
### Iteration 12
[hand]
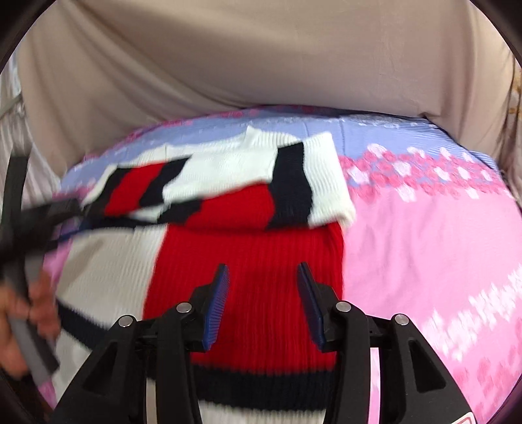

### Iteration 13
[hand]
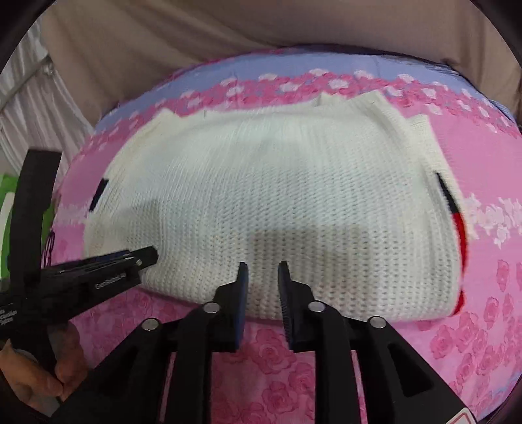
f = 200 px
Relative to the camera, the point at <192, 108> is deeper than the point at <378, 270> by two hundred twenty-seven millimetres.
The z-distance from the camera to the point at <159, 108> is three hundred ninety-six millimetres.
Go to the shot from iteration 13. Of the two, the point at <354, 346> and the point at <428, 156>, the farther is the point at <428, 156>.
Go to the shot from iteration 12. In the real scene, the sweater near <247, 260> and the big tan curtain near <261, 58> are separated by three hundred seventy-seven millimetres, point to point.
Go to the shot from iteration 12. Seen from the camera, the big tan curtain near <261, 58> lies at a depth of three hundred eleven millimetres.
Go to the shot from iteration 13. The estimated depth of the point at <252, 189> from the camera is one hundred sixty-eight millimetres.
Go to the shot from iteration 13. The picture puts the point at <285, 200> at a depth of one hundred fifty-six millimetres.
